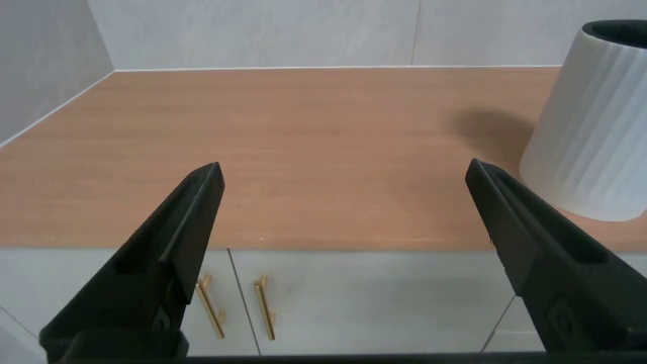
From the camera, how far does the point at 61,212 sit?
431mm

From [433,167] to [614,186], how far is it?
215 mm

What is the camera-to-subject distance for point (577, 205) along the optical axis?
411 mm

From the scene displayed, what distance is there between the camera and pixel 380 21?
79.4 centimetres

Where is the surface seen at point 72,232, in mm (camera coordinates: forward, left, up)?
(403, 312, -58)

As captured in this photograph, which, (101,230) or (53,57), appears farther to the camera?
(53,57)

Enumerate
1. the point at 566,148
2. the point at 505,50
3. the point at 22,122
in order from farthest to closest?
the point at 505,50
the point at 22,122
the point at 566,148

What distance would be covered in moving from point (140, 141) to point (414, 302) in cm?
53.3

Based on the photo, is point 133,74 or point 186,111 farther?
point 133,74

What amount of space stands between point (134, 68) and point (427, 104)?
0.75m

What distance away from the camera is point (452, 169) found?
49.3 cm

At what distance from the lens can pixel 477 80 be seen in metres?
0.79

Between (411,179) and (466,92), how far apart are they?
14.76 inches

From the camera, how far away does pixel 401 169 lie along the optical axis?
19.47 inches

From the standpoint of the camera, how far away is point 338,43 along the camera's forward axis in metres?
0.83

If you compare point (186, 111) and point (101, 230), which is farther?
point (186, 111)

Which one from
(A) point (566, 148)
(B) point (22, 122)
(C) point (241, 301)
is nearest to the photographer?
(A) point (566, 148)

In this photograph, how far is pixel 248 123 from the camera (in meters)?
0.62

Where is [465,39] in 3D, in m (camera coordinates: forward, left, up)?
(0.820, -0.362, 0.368)

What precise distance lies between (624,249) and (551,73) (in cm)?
60.8

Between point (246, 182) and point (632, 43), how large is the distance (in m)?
0.50

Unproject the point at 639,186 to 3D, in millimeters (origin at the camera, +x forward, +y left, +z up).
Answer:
(383, -378, -1)

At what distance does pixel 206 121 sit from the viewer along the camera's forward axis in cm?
62.7
